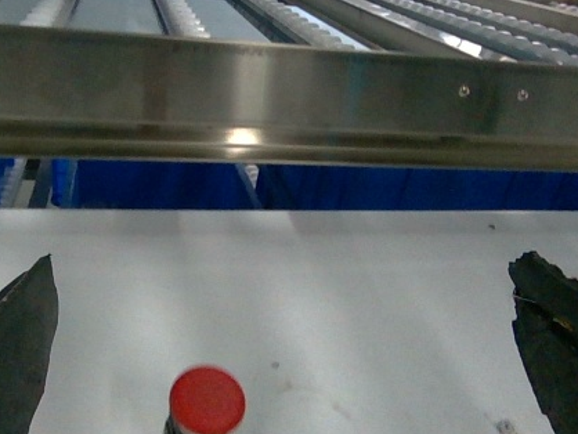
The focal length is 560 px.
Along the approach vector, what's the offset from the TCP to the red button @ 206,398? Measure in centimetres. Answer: 10.5 centimetres
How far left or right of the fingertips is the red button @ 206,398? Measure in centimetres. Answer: left: 1.9 centimetres
